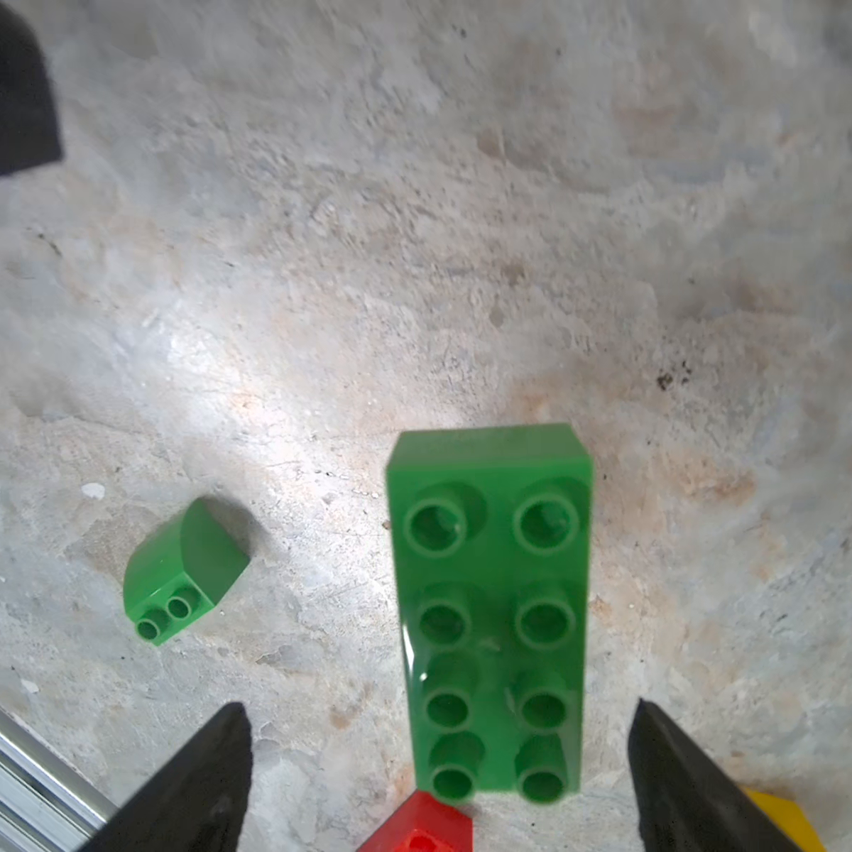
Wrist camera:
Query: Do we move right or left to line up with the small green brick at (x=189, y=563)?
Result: left
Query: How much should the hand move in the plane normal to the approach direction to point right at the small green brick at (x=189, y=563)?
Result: left by 86 millimetres / down by 20 millimetres
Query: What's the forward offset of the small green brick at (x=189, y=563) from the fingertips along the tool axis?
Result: 71 millimetres
